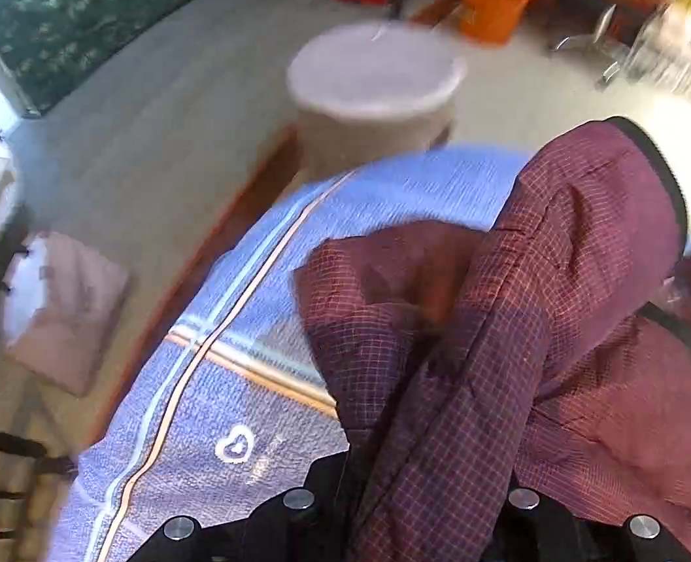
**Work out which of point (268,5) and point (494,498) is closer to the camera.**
point (494,498)

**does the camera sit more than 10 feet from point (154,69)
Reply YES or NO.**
NO

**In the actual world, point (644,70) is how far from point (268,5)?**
~6.0 feet

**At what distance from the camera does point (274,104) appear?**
~3.8 feet

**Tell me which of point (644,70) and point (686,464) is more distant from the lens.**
point (644,70)

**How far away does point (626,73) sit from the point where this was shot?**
~4.6 feet

